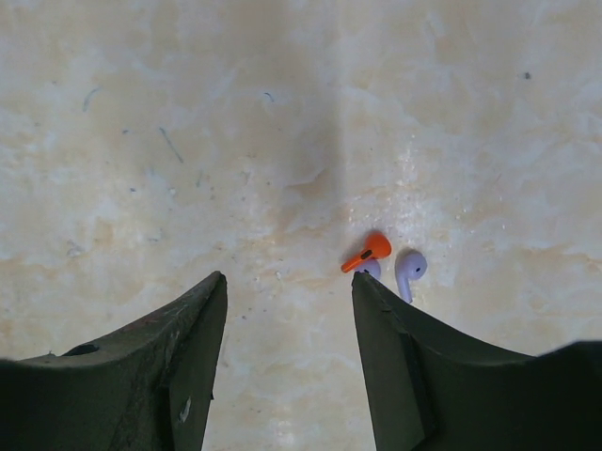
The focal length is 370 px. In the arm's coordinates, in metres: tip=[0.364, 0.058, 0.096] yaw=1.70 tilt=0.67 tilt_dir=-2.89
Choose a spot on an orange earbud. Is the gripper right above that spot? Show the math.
Orange earbud: pixel (377, 248)
Spot straight below the gripper: (305, 233)
Error right in the image ≈ 0.044 m
Error up in the image ≈ -0.007 m
Image right, in the arm's axes = (cos(yaw), sin(yaw)) = (cos(1.70), sin(1.70)) = (-0.129, 0.992)
Image up, in the arm's axes = (-sin(yaw), cos(yaw)) = (-0.992, -0.129)
Move = error right × image right + error up × image up = 0.044 × (-0.129, 0.992) + (-0.007) × (-0.992, -0.129) = (0.001, 0.045) m
New position = tip + move = (0.364, 0.058) + (0.001, 0.045) = (0.365, 0.103) m
Length of the move = √(0.001² + 0.045²) = 0.045 m
Lined up (within 0.02 m)? 0.045 ≥ 0.02, so no
